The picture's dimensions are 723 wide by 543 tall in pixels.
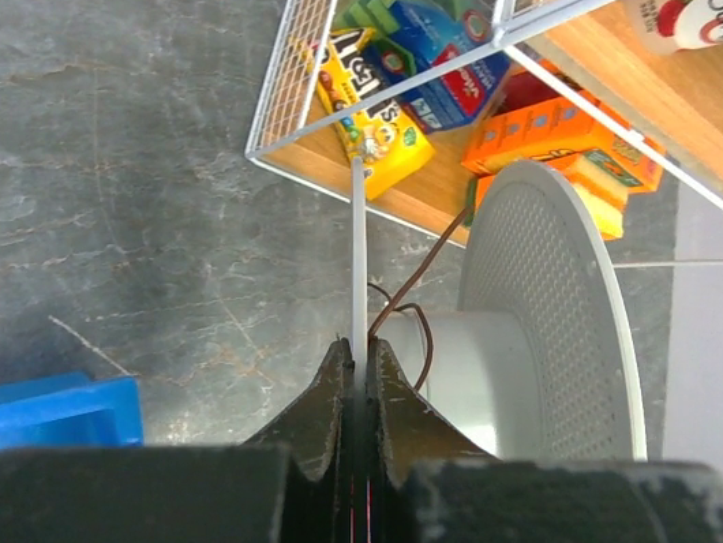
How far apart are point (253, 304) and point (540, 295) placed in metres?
0.26

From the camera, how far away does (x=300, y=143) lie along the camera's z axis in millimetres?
404

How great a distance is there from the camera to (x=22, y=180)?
0.32 m

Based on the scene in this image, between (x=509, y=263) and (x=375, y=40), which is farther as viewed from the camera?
(x=375, y=40)

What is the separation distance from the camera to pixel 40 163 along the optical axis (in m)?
0.32

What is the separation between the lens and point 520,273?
0.20m

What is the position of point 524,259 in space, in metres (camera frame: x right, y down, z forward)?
(0.058, -0.004, 0.190)

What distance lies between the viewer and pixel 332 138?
420 mm

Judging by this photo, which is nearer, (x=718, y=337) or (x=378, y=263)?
(x=378, y=263)

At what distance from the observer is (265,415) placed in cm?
40.5

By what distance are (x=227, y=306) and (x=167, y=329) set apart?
0.146ft

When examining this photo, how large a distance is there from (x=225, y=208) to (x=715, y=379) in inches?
27.41

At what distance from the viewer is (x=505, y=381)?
0.626ft

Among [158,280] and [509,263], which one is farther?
[158,280]

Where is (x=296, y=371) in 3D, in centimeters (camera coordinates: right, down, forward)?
(-5.1, 7.9, 41.9)

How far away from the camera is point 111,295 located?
1.133 ft

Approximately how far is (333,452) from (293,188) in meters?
0.35
